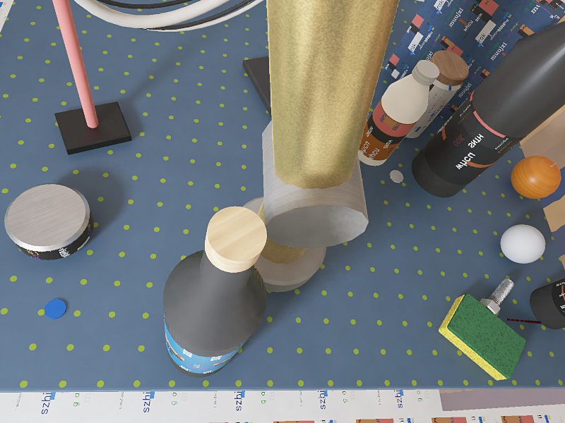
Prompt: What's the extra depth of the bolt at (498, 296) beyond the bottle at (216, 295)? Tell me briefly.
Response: 12.3 in behind.

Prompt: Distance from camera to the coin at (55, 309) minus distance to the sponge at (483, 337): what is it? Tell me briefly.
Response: My estimate is -3.0 in.

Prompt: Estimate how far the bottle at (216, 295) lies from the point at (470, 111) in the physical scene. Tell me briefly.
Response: My estimate is 17.0 in.

